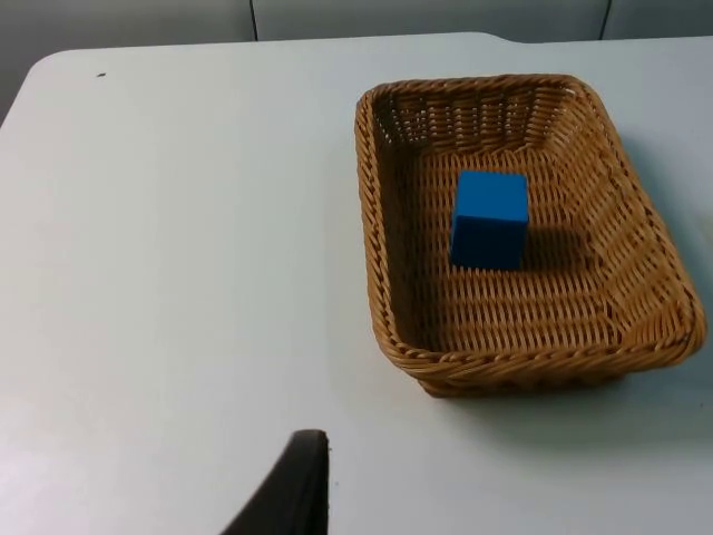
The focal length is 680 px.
[request] Which is larger in real life: the basket at [373, 256] or the blue cube at [489, 219]?
[reply] the basket
[request] To reach the blue cube at [489, 219], does the basket at [373, 256] need to go left or right, judging by the image?
[reply] right
